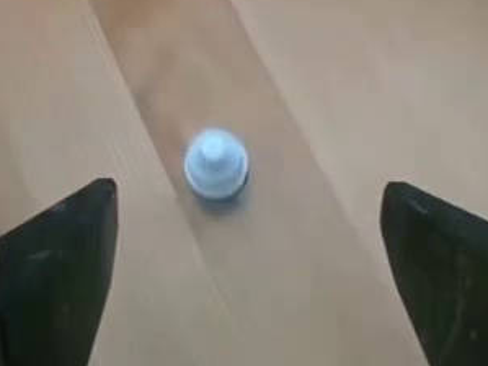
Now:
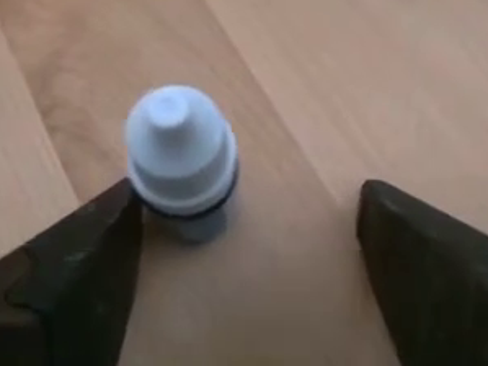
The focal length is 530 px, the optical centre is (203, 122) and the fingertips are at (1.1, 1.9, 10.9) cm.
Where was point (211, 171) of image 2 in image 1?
[232, 179]
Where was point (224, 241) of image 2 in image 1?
[244, 213]
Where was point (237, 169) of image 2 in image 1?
[247, 176]
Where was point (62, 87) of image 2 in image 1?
[156, 101]
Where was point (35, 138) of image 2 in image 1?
[139, 135]
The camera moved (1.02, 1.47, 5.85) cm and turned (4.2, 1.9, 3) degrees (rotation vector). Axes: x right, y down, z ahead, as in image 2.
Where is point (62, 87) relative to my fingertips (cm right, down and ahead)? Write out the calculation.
Same point in image 1: (156, 101)
Lens distortion: small
Without the rotation = (156, 101) rotated by (-4.2, -1.9, -3) degrees = (138, 143)
Parallax in x = 138 − 62 = 76 px
Pixels from centre = 138 − 203 = -65 px
Depth = (focal length × move right − pixels from centre × move ahead) ÷ parallax = (530 × 1.02 − (-65) × 5.85) ÷ 76 = (540.6 − (-380.25)) ÷ 76 = 920.85 ÷ 76 = 12.1 cm
Right of the camera = (x − centre x) × depth ÷ focal length = (62 − 203) × 12.1 ÷ 530 = -3.2 cm
Down from the camera = (y − centre y) × depth ÷ focal length = (87 − 122) × 12.1 ÷ 530 = -0.8 cm
From the fingertips = (right, down, depth) − fingertips = (-3.2, -0.8, 12.1) − (1.1, 1.9, 10.9) = (-4.3, -2.7, 1.2) cm
Would closing now pinch that exact spot? no
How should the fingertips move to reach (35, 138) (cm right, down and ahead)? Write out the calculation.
Same point in image 1: (139, 135)
Lens distortion: small
Without the rotation = (139, 135) rotated by (-4.2, -1.9, -3) degrees = (123, 178)
Parallax in x = 123 − 35 = 88 px
Pixels from centre = 123 − 203 = -80 px
Depth = (focal length × move right − pixels from centre × move ahead) ÷ parallax = (530 × 1.02 − (-80) × 5.85) ÷ 88 = (540.6 − (-468)) ÷ 88 = 1008.6 ÷ 88 = 11.5 cm
Right of the camera = (x − centre x) × depth ÷ focal length = (35 − 203) × 11.5 ÷ 530 = -3.6 cm
Down from the camera = (y − centre y) × depth ÷ focal length = (138 − 122) × 11.5 ÷ 530 = 0.3 cm
From the fingertips = (right, down, depth) − fingertips = (-3.6, 0.3, 11.5) − (1.1, 1.9, 10.9) = (-4.7, -1.6, 0.6) cm
Would closing now pinch that exact spot? maybe
